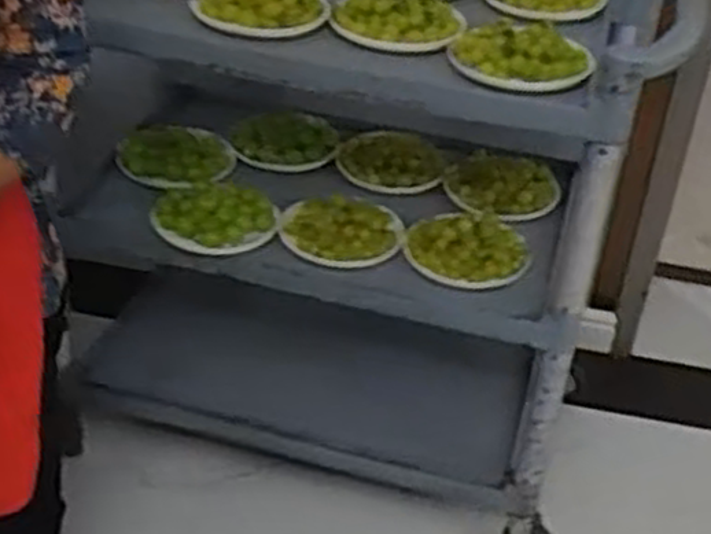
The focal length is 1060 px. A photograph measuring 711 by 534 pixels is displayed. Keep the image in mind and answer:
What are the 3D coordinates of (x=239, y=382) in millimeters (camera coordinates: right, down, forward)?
(-209, 208, 1945)

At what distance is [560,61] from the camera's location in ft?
4.671

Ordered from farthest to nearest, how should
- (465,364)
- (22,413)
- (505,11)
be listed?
1. (465,364)
2. (505,11)
3. (22,413)

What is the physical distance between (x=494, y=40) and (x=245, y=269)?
0.508 meters

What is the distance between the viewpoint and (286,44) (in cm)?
146.4

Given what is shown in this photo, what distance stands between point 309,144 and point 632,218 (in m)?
0.714

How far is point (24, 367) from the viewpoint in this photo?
1.127 meters

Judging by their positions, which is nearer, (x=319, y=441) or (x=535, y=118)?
(x=535, y=118)

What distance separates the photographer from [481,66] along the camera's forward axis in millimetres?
1414

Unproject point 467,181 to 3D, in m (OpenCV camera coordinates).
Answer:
(0.195, -0.148, 1.844)

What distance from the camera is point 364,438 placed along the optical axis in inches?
72.50

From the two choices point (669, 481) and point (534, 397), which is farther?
point (669, 481)

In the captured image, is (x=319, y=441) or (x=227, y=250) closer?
(x=227, y=250)

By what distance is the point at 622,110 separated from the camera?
1.313m

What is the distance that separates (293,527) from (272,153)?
0.660 metres

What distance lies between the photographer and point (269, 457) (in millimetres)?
1900

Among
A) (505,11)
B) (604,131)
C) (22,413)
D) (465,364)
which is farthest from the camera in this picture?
(465,364)

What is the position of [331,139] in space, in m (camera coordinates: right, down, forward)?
(-0.043, -0.228, 1.896)

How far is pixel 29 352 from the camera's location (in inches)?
44.12

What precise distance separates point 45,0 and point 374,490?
109.9 cm

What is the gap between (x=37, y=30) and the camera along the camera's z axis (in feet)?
3.532

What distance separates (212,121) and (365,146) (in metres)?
0.286

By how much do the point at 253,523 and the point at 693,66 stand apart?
45.69 inches
